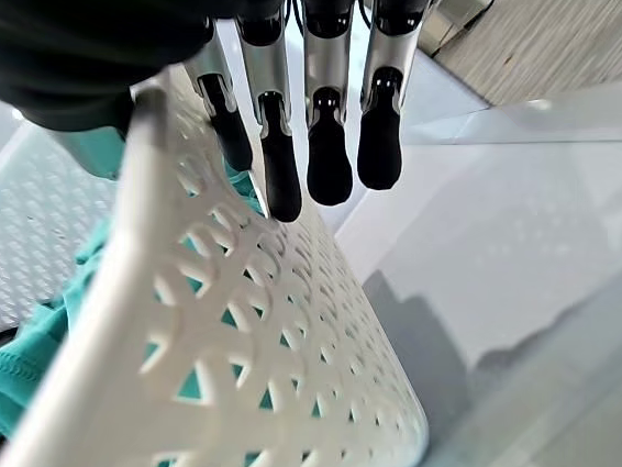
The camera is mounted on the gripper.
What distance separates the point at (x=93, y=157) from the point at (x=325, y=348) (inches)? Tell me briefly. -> Measured in 3D, the distance from the point at (x=93, y=157) to the point at (x=325, y=348) is 2.9 inches.
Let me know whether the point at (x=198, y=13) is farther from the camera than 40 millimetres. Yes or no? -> yes
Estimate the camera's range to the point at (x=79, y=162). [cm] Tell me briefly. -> In camera coordinates, the point at (x=79, y=162) has a depth of 8.4 centimetres.
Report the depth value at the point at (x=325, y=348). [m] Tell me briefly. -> Measured from the camera, the point at (x=325, y=348) is 0.095 metres away.
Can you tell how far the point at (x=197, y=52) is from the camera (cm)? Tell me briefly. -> From the lens, the point at (x=197, y=52) is about 6.3 centimetres away.
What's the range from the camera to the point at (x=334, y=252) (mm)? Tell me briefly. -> From where the picture was taken, the point at (x=334, y=252) is about 173 millimetres away.
